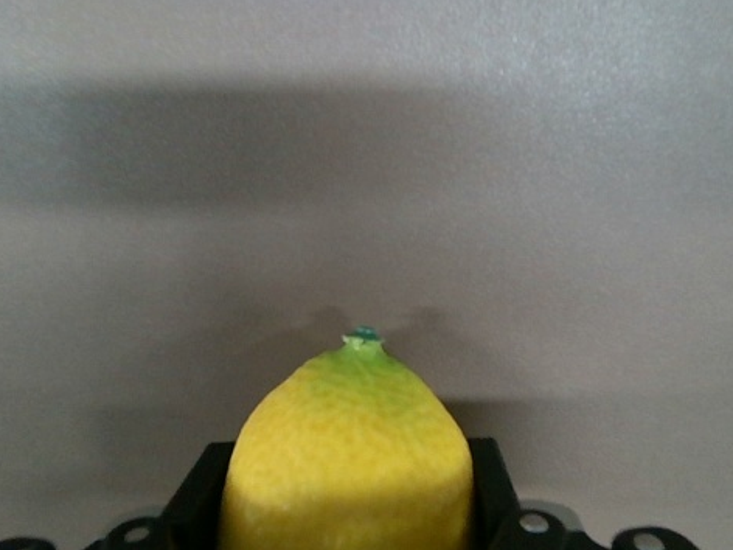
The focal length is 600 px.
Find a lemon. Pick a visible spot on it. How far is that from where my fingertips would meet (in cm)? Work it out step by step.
Where the fingertips would meet: pixel (352, 463), depth ≈ 16.4 cm
Lemon: pixel (345, 521), depth ≈ 11.4 cm
Ahead = object depth - fingertip depth = 11.4 - 16.4 = -5.0 cm
Right of the fingertips ≈ 0.2 cm
Down from the fingertips ≈ -0.7 cm
Straight-line distance = sqrt(ahead^2 + right^2 + down^2) = sqrt((-5.0)^2 + 0.2^2 + (-0.7)^2) = 5.1 cm
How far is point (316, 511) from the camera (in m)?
0.12
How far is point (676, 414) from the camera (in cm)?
17.2
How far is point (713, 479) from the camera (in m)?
0.18
